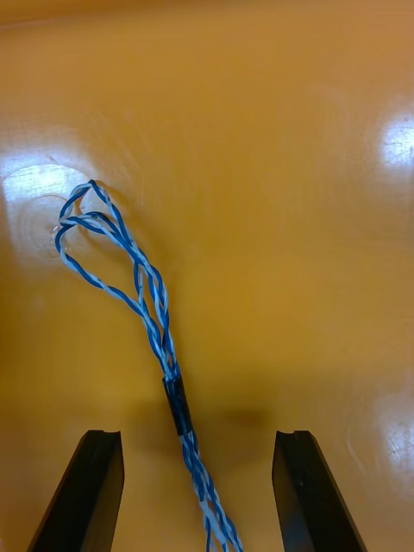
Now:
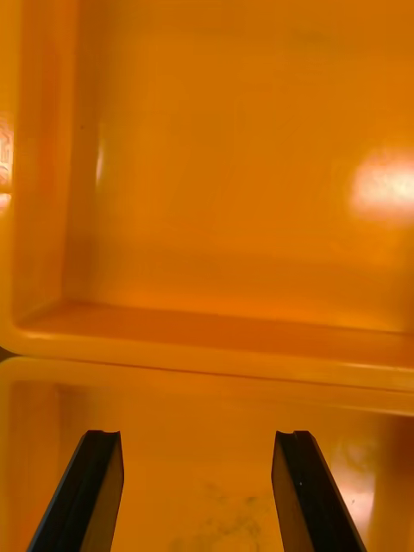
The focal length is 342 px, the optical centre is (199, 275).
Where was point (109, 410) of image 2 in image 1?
out of view
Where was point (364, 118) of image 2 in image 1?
out of view
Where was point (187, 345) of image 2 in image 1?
out of view
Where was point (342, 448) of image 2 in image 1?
out of view
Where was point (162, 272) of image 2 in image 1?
out of view
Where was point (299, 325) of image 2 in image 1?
out of view
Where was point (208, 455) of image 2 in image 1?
out of view
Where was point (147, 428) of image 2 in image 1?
out of view
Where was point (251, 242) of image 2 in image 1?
out of view
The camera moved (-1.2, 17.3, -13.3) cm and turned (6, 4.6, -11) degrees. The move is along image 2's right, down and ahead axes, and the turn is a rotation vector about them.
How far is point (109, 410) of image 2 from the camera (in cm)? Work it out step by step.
Match in image 1: out of view, so can't triangulate
Depth by eye ≈ 27.0 cm
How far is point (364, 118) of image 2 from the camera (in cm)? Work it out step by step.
Match in image 1: out of view, so can't triangulate
Depth by eye ≈ 24.1 cm
